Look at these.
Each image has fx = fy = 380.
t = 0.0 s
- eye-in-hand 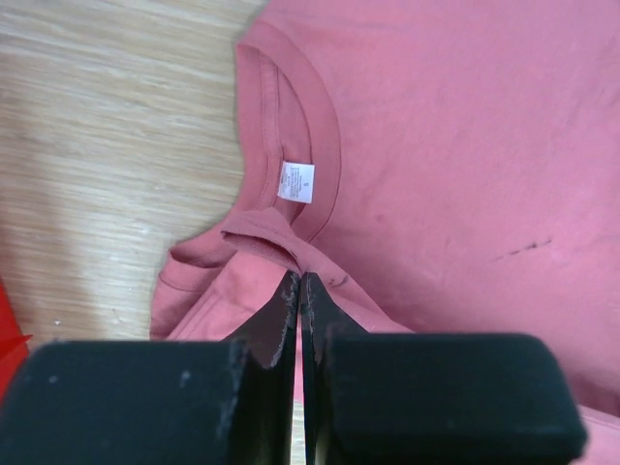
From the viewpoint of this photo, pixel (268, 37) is 10 inches away.
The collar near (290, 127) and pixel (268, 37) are 2 inches apart.
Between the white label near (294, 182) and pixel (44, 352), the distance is 9 inches.
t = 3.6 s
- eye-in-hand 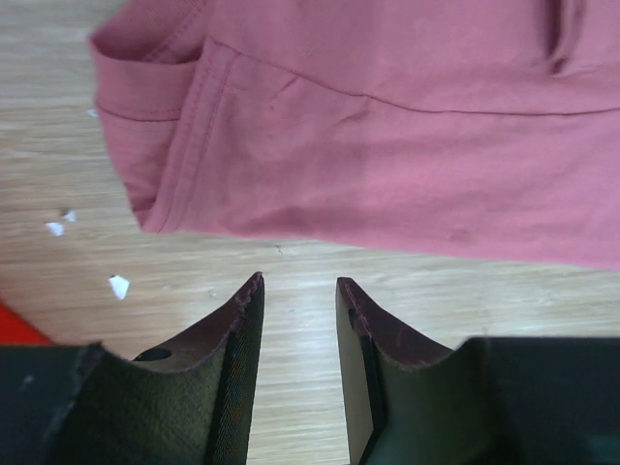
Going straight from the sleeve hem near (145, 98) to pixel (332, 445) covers 11 inches.
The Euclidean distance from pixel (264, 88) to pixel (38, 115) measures 3 inches.
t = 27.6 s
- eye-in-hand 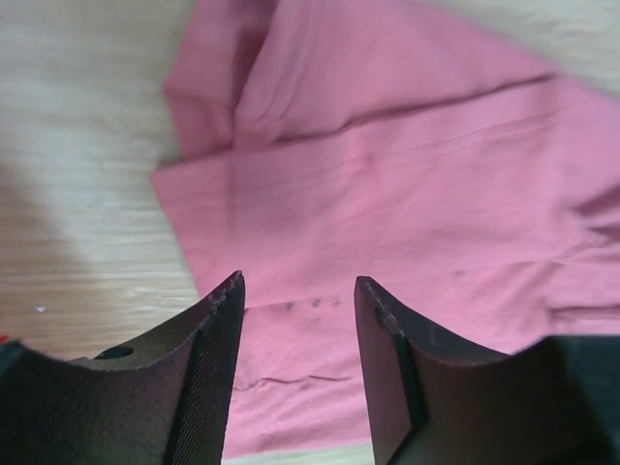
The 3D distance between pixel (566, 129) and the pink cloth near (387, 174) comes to 4 inches.
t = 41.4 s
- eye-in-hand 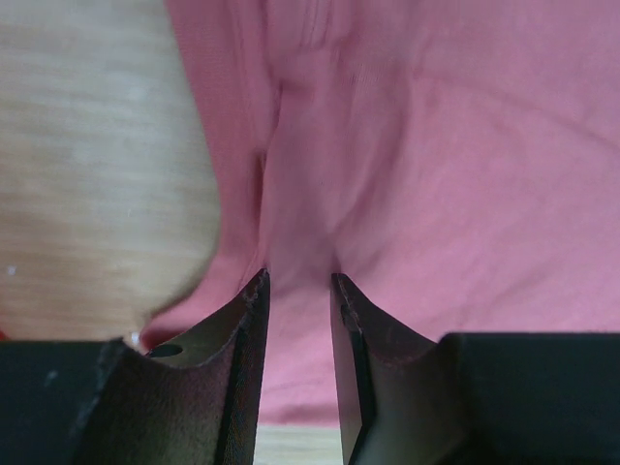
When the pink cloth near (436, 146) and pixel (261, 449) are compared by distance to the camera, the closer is the pink cloth near (436, 146).
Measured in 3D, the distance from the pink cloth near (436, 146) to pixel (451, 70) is 1 inch.
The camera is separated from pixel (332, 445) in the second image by 12 inches.
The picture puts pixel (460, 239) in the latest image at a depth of 6 inches.
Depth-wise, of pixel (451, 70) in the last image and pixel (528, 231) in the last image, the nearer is pixel (451, 70) in the last image.
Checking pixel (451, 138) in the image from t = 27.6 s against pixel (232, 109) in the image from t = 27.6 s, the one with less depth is pixel (232, 109) in the image from t = 27.6 s.
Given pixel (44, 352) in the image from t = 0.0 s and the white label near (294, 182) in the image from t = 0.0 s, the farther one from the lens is the white label near (294, 182) in the image from t = 0.0 s.
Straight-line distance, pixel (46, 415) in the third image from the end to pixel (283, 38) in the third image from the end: 5 inches.
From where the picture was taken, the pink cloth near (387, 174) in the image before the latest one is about 8 inches away.
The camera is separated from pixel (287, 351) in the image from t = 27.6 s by 9 inches.
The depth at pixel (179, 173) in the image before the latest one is 7 inches.
